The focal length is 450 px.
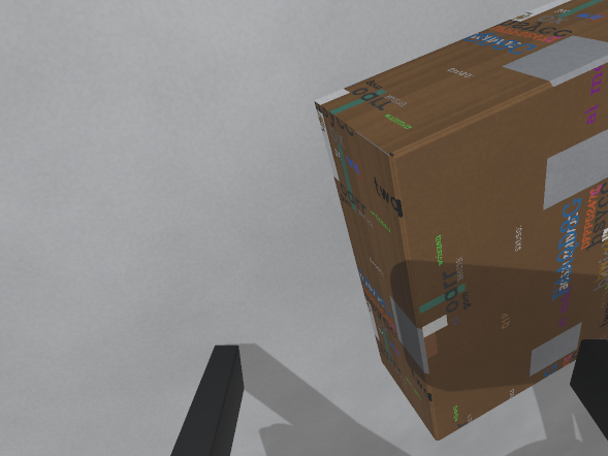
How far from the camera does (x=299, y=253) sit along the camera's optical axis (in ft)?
0.367

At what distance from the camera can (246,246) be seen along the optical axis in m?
0.105

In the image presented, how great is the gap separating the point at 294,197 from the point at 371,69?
32 mm

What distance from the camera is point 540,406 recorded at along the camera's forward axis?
217 mm

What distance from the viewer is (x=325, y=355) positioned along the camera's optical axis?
136mm

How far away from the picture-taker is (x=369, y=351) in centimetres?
14.3

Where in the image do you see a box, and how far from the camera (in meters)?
(497,201), 0.082 meters

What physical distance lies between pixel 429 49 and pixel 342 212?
0.042 m

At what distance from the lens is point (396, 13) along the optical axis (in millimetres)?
90

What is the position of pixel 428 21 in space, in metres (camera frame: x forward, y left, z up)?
(0.093, -0.026, 0.043)

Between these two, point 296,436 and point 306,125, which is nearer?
point 306,125

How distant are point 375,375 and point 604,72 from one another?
110mm

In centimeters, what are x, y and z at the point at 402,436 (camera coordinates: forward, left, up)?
(18.0, -3.9, -8.3)

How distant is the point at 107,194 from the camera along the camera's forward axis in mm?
87

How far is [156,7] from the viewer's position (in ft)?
0.243

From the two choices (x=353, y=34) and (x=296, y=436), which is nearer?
(x=353, y=34)

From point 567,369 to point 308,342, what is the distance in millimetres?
147

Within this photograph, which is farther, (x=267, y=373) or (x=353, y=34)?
(x=267, y=373)
